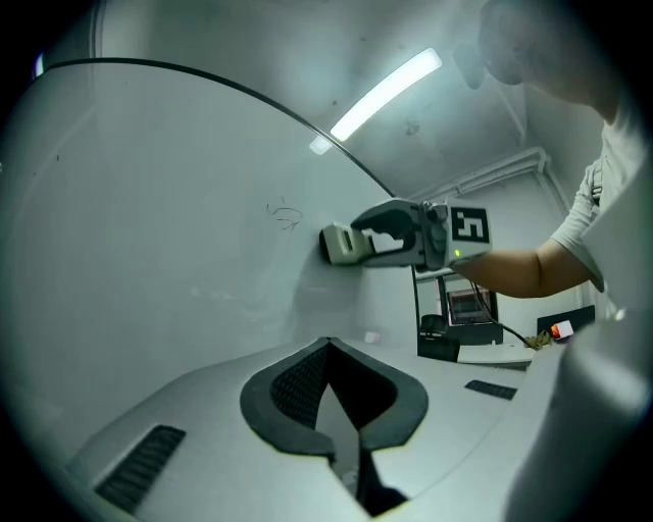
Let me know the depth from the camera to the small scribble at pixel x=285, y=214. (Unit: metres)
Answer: Measured from the camera, the small scribble at pixel x=285, y=214 is 0.193 m away.
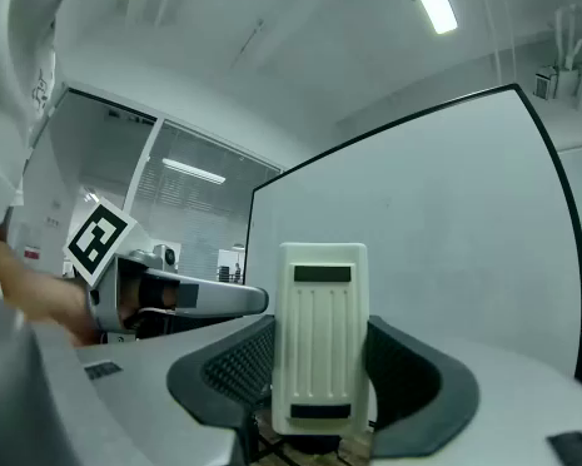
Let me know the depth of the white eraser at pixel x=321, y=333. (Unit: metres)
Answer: Measured from the camera, the white eraser at pixel x=321, y=333 is 0.093 m away.
